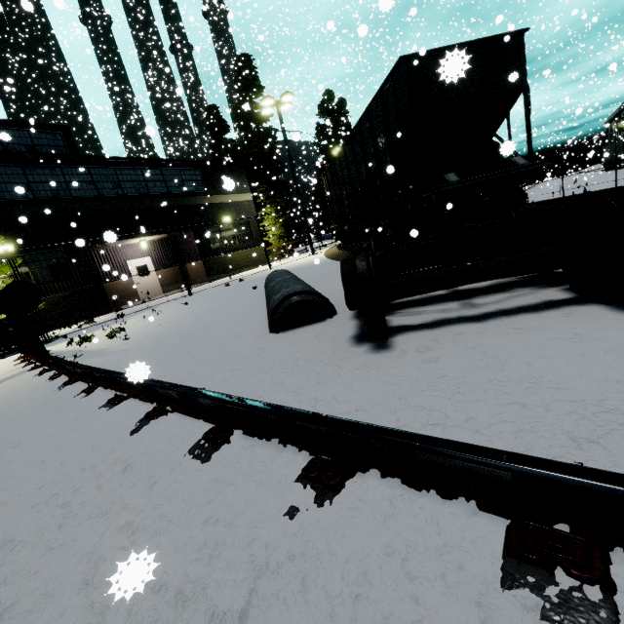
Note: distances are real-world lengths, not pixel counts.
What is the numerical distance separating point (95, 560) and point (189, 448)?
67cm

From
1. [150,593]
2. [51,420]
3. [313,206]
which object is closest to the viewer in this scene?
[150,593]

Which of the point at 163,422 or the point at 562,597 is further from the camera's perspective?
the point at 163,422

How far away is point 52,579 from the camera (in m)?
1.31

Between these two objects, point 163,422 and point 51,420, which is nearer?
point 163,422

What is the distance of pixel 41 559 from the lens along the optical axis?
56.0 inches

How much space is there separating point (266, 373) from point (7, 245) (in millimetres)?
16397

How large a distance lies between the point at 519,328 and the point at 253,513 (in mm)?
2581

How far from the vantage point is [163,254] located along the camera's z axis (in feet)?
67.2

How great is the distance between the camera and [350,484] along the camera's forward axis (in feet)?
4.47

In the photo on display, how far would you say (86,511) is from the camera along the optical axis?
1.62m

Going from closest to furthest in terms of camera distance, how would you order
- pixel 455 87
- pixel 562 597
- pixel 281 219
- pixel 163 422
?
pixel 562 597, pixel 163 422, pixel 455 87, pixel 281 219

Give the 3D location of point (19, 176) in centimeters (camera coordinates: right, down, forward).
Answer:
(-1292, -595, 1376)

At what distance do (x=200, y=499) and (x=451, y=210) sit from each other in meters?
7.92

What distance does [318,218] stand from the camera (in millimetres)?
38344

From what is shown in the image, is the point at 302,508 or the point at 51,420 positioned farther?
the point at 51,420

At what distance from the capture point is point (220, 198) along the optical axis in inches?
859

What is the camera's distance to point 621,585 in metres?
0.82

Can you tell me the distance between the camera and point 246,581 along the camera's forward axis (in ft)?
3.59

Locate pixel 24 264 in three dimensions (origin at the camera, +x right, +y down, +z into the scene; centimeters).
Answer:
(-1268, -209, 1377)

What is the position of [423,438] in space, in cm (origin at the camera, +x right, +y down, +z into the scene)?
(45, 51, 126)

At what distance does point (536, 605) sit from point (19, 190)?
6835 millimetres

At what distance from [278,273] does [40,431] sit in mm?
5992
